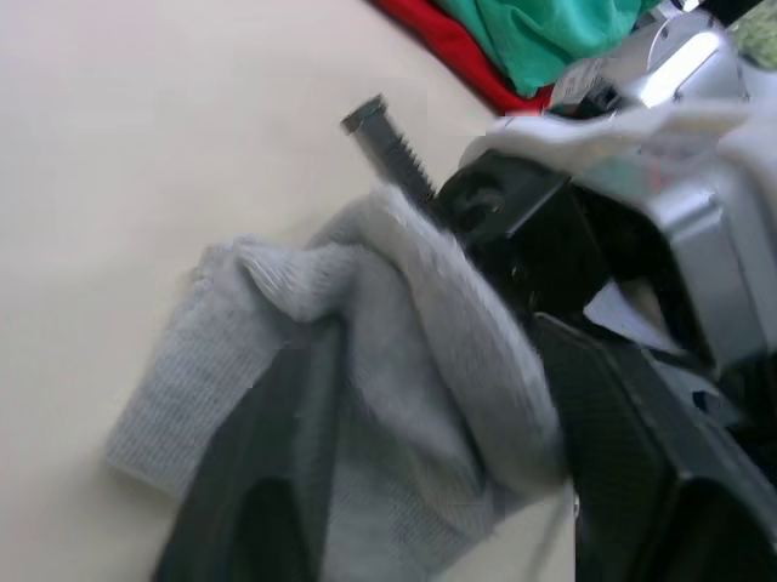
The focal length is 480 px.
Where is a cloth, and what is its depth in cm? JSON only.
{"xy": [449, 441], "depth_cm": 8.7}
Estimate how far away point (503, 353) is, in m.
0.079
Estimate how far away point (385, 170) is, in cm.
14.3
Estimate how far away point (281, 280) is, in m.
0.098
